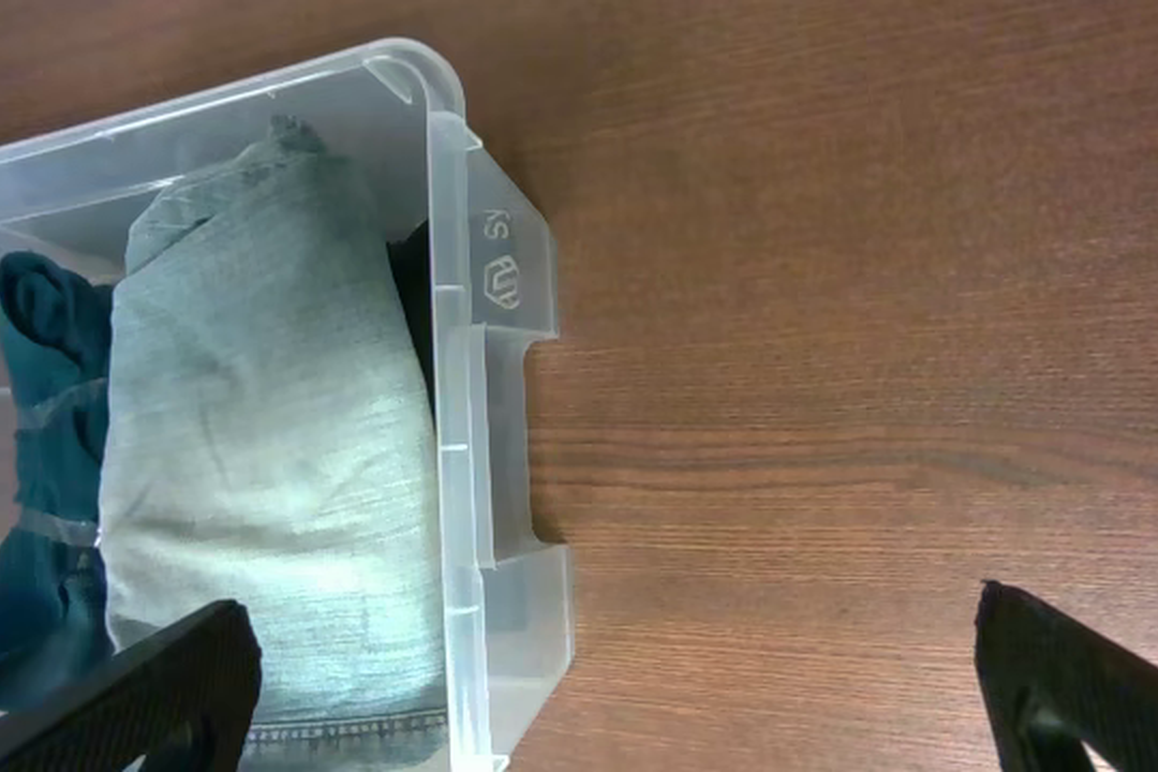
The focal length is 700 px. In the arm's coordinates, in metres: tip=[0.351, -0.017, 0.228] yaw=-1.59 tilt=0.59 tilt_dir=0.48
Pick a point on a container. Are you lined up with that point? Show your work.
Container: pixel (50, 194)
Where the gripper would land: (742, 499)
Error right in the image ≈ -0.303 m
Error up in the image ≈ 0.137 m
Image right, in the arm's axes = (cos(yaw), sin(yaw)) = (cos(-1.59), sin(-1.59)) = (-0.019, -1.000)
Image up, in the arm's axes = (-sin(yaw), cos(yaw)) = (1.000, -0.019)
Move = error right × image right + error up × image up = -0.303 × (-0.019, -1.000) + 0.137 × (1.000, -0.019) = (0.143, 0.300) m
Goal = tip + move = (0.351, -0.017) + (0.143, 0.300) = (0.494, 0.283) m
Distance to move = √(0.143² + 0.300²) = 0.332 m
Lined up (within 0.02 m)? 0.332 ≥ 0.02, so no
